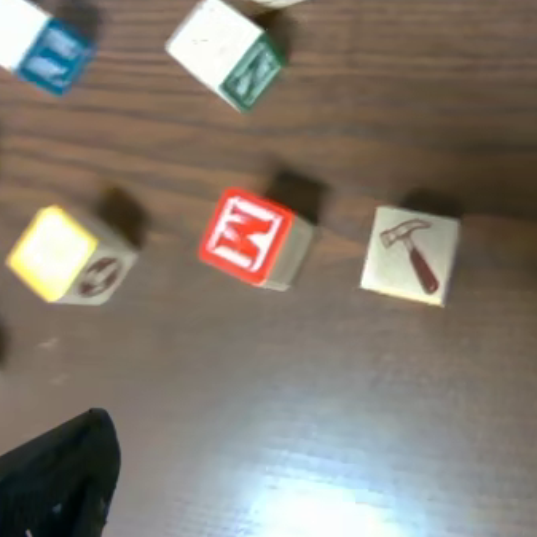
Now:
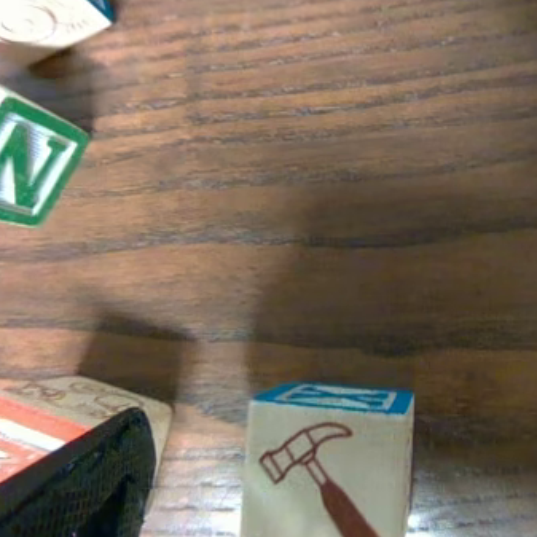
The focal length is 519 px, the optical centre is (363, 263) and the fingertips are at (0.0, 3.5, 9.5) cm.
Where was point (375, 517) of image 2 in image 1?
[435, 267]
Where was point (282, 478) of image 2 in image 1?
[390, 245]
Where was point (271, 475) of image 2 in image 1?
[384, 243]
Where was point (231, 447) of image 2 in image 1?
[350, 254]
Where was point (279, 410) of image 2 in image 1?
[392, 212]
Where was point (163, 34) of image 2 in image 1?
[338, 8]
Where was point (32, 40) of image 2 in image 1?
[265, 2]
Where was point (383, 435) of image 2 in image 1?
[445, 229]
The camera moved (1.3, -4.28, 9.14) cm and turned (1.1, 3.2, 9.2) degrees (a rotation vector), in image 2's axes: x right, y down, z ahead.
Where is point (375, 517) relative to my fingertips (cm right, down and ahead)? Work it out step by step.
In image 1: (435, 267)
Lens distortion: small
Corrected for the turn = (435, 267) rotated by (-1.1, -3.2, -9.2) degrees = (406, 268)
Disparity in y = 268 - 517 = -249 px
Pixels from centre = 268 - 263 = 5 px
Depth = (focal length * move down - pixels from centre * move ahead) / disparity = (519 * (-4.28) - 5 * 9.14) / (-249) = (-2221.32 - 45.7) / (-249) = -2267.02 / (-249) = 9.1 cm
Right of the camera = (x - centre x) * depth / focal length = (375 - 363) * 9.1 / 519 = 0.2 cm
Down from the camera = (y - centre y) * depth / focal length = (517 - 263) * 9.1 / 519 = 4.5 cm
Offset = (right, down, depth) - fingertips = (0.2, 4.5, 9.1) - (0.0, 3.5, 9.5) = (0.2, 1.0, -0.4) cm
Would the fingertips close on that exact spot? yes
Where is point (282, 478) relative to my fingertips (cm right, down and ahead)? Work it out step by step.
In image 1: (390, 245)
Lens distortion: small
Corrected for the turn = (390, 245) rotated by (-1.1, -3.2, -9.2) degrees = (359, 253)
Disparity in y = 253 - 478 = -225 px
Pixels from centre = 253 - 263 = -10 px
Depth = (focal length * move down - pixels from centre * move ahead) / disparity = (519 * (-4.28) - (-10) * 9.14) / (-225) = (-2221.32 - (-91.4)) / (-225) = -2129.92 / (-225) = 9.5 cm
Right of the camera = (x - centre x) * depth / focal length = (282 - 363) * 9.5 / 519 = -1.5 cm
Down from the camera = (y - centre y) * depth / focal length = (478 - 263) * 9.5 / 519 = 3.9 cm
Offset = (right, down, depth) - fingertips = (-1.5, 3.9, 9.5) - (0.0, 3.5, 9.5) = (-1.5, 0.4, 0.0) cm
Would the fingertips close on that exact spot? yes
